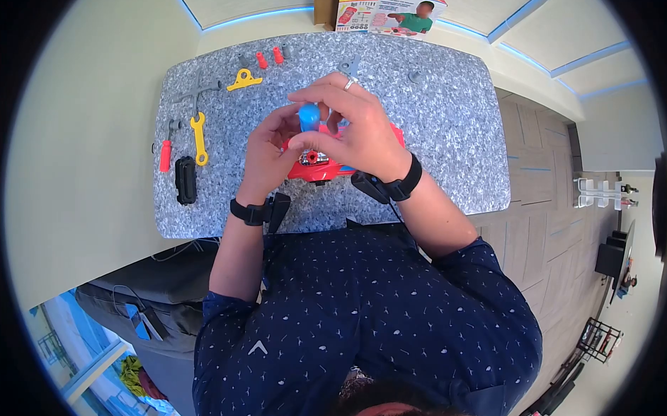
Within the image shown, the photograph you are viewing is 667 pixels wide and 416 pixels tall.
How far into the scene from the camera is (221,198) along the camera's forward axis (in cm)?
44.1

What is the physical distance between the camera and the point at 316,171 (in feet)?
1.303

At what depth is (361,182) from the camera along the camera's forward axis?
12.23 inches

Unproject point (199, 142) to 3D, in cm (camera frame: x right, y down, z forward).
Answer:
(-31.3, -15.2, 41.9)

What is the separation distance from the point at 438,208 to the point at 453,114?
0.325 metres

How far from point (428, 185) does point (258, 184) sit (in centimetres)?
24.6

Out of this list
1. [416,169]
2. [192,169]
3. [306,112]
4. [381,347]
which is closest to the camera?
[381,347]

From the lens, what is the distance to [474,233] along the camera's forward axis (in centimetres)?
32.5

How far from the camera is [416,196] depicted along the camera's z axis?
0.281 meters

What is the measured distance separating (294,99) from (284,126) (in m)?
0.097

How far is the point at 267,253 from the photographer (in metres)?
0.528

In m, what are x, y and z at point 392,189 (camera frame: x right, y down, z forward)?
(0.077, -0.024, 0.275)

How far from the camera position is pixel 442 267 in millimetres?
332

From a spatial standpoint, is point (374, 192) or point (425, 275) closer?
point (425, 275)

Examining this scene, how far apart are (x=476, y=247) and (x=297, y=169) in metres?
0.353

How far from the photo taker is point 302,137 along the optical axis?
240 millimetres

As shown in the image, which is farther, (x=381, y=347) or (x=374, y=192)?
(x=374, y=192)

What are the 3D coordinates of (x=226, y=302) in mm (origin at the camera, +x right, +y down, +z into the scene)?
(-187, 164, 319)

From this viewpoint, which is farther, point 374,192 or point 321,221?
point 321,221

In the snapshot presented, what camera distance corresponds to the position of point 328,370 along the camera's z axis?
165 millimetres

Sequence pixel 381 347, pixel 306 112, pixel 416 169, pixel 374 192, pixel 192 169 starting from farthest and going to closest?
pixel 192 169 > pixel 374 192 > pixel 416 169 > pixel 306 112 > pixel 381 347

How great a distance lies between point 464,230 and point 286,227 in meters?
0.348

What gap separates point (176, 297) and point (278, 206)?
511 mm
